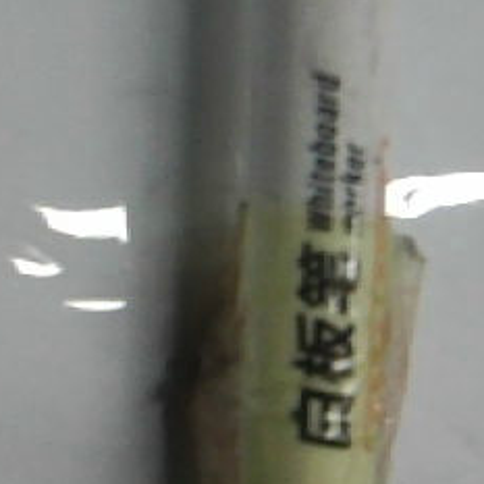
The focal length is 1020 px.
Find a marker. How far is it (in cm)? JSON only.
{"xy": [316, 350], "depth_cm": 10.8}
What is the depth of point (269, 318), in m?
0.109
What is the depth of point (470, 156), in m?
0.143
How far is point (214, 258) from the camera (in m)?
0.128
